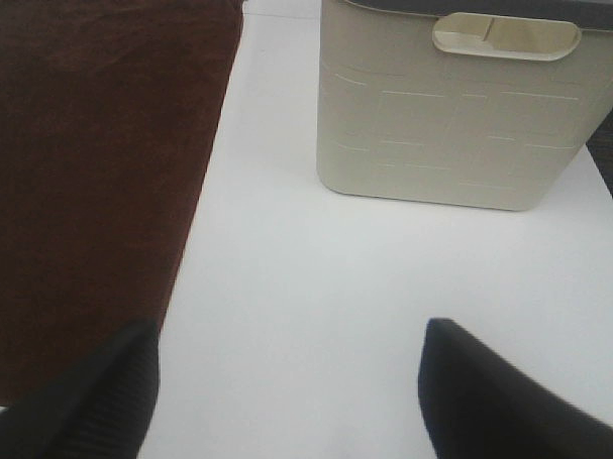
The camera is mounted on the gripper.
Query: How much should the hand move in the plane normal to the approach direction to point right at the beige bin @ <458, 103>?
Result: right by 123 mm, up by 25 mm
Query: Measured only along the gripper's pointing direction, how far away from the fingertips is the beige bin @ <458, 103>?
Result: about 258 mm
